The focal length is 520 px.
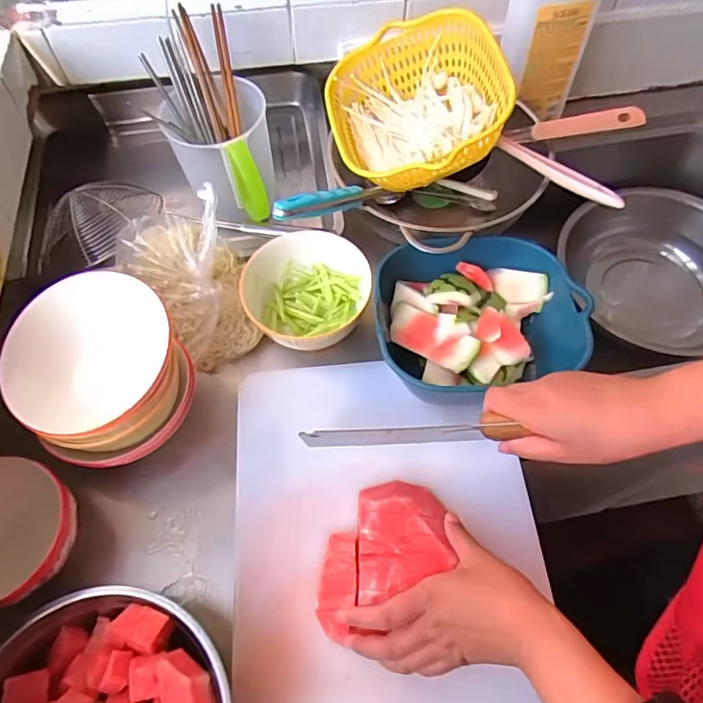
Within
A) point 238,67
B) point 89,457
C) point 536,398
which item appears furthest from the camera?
point 238,67

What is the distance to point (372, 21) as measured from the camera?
68.6 centimetres

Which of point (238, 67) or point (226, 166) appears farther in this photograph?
point (238, 67)

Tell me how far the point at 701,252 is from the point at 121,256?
0.86 metres

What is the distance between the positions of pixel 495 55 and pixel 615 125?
0.18 metres

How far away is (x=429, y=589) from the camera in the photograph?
0.43 m

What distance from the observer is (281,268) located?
63.8cm

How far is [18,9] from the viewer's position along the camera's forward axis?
2.104 feet

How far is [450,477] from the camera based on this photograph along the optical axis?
52.8 cm

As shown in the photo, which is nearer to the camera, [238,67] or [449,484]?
[449,484]

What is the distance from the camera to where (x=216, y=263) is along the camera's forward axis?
1.969 feet

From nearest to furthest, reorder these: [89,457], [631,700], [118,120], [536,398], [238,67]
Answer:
[631,700], [536,398], [89,457], [238,67], [118,120]

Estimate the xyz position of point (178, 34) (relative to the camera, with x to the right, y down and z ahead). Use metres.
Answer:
(-0.197, -0.362, 0.592)

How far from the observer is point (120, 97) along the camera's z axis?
770 millimetres

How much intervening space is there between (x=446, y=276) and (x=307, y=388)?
213mm

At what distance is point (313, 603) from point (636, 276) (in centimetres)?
78.0

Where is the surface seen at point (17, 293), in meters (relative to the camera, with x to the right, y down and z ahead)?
(-0.424, -0.074, 0.659)

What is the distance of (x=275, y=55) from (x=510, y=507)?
0.64 metres

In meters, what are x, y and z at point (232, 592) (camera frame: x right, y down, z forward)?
(-0.116, 0.234, 0.503)

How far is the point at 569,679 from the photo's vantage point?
33.5 centimetres

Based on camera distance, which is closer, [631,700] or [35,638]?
[631,700]

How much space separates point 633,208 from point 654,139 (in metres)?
0.11

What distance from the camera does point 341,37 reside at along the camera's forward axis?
692 mm
